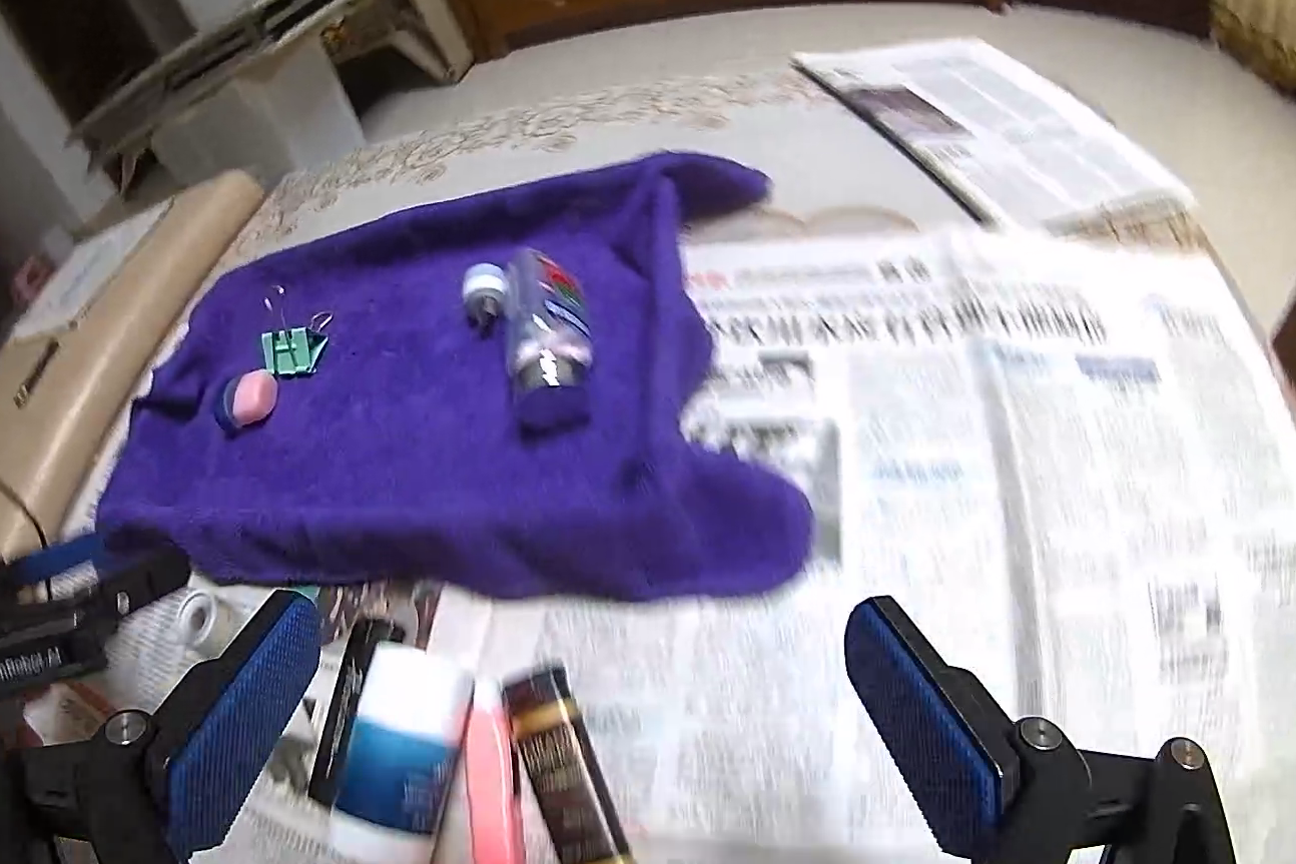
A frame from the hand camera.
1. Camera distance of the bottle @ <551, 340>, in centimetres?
24.6 cm.
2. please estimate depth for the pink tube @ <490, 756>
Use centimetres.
17.7 cm.
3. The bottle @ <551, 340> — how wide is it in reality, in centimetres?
3.5 cm.
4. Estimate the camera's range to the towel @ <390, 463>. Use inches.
10.8 in.
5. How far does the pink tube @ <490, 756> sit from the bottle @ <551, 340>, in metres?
0.157 m.
